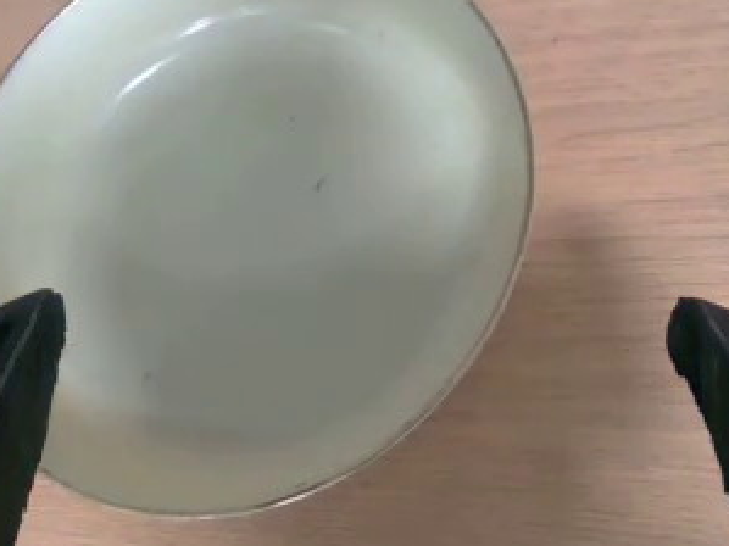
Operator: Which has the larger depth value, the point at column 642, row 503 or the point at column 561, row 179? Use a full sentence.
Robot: Of the pair the point at column 642, row 503 and the point at column 561, row 179, the one farther out is the point at column 561, row 179.
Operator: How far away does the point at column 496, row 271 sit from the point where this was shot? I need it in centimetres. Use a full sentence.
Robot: The z-distance from the camera to the point at column 496, row 271 is 18.0 centimetres.
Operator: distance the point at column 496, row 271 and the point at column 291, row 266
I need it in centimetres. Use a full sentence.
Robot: A string stretched from the point at column 496, row 271 to the point at column 291, row 266 would measure 5.1 centimetres.
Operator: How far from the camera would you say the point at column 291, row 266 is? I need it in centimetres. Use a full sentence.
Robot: The depth of the point at column 291, row 266 is 19.9 centimetres.
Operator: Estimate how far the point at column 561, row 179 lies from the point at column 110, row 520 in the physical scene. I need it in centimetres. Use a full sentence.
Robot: Taking depth into account, the point at column 110, row 520 and the point at column 561, row 179 are 13.5 centimetres apart.
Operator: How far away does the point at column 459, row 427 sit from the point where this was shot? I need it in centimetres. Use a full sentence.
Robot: Seen from the camera, the point at column 459, row 427 lies at a depth of 17.4 centimetres.
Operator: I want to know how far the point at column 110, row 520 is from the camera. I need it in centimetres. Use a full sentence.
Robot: The camera depth at the point at column 110, row 520 is 18.3 centimetres.
